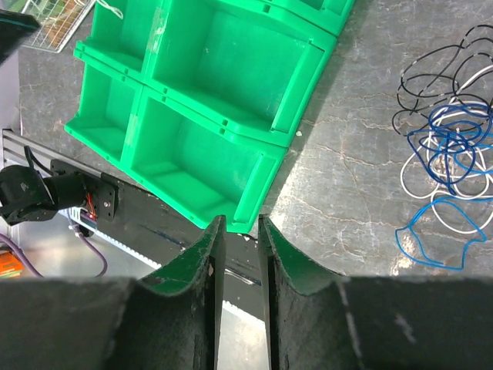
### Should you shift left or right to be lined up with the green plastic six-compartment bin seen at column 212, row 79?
left

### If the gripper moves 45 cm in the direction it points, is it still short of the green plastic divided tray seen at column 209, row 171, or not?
no

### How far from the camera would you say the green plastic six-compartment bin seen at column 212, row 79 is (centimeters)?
39.8

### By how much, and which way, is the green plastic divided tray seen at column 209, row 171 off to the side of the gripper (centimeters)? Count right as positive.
-4.5

